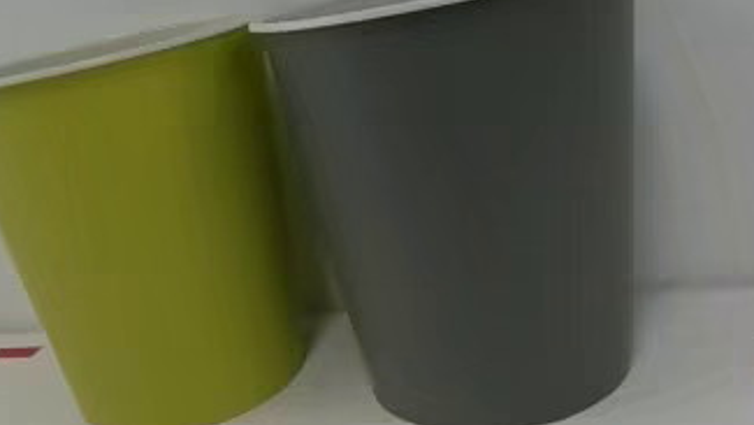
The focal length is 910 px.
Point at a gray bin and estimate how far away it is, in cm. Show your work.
Pixel: (469, 184)
Edges: (325, 234), (629, 170)
Apparent size = sqrt((629 - 325)^2 + (234 - 170)^2) = 311 px
True size ≈ 16.1 cm
Distance = focal length * true size / apparent size = 910 * 16.1 / 311 = 47.1 cm
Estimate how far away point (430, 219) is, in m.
0.441
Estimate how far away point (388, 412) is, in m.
0.534
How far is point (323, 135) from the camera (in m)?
0.451
